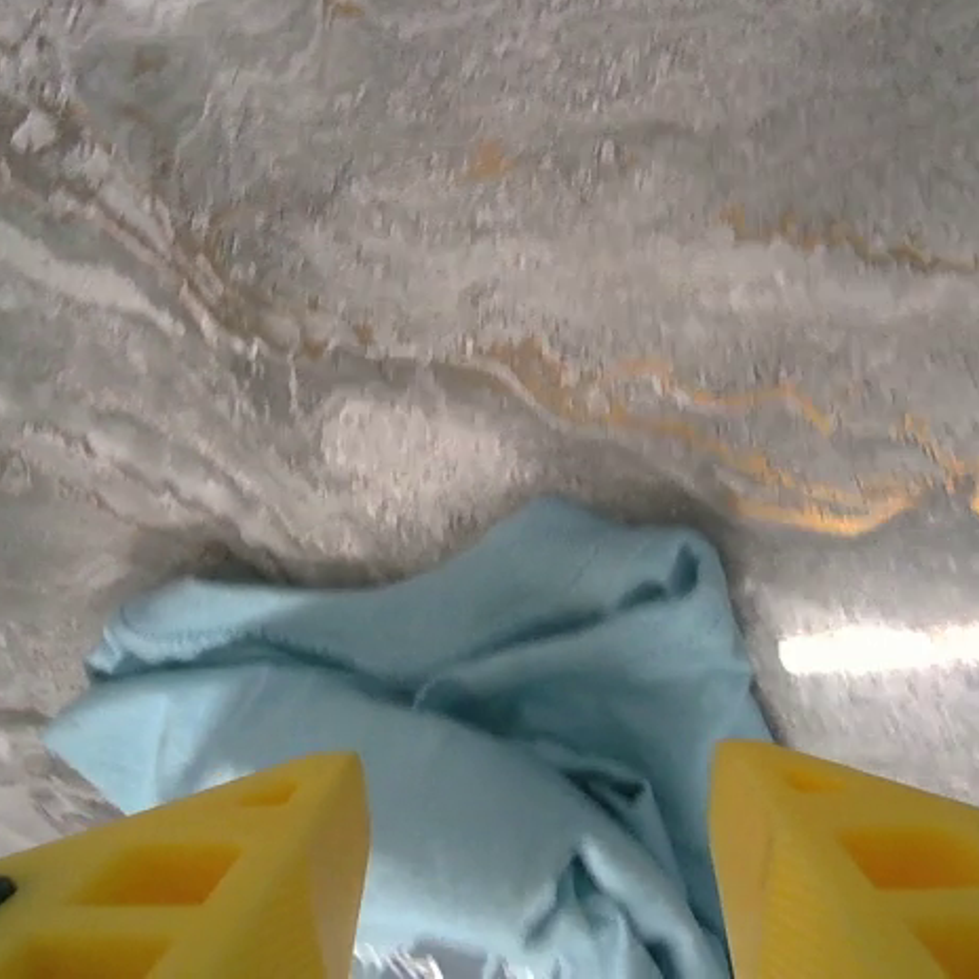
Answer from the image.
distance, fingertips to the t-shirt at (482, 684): 9 cm.
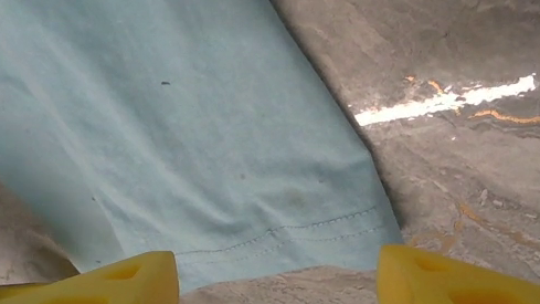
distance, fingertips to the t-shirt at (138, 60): 11 cm.
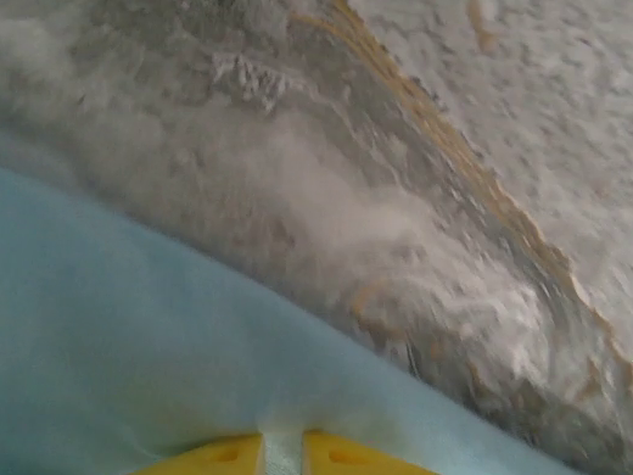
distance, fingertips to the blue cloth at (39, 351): 5 cm.
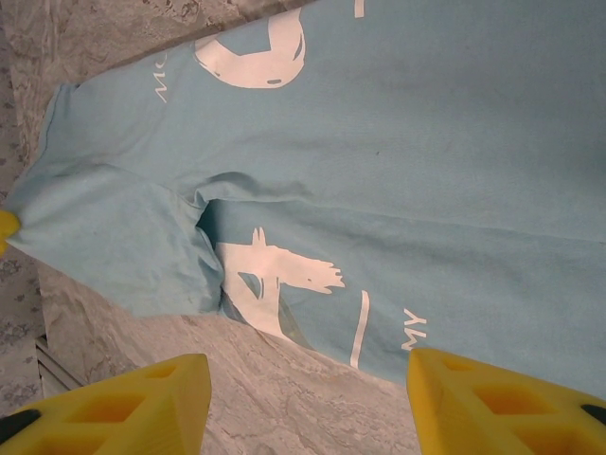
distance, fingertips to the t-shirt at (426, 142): 13 cm.
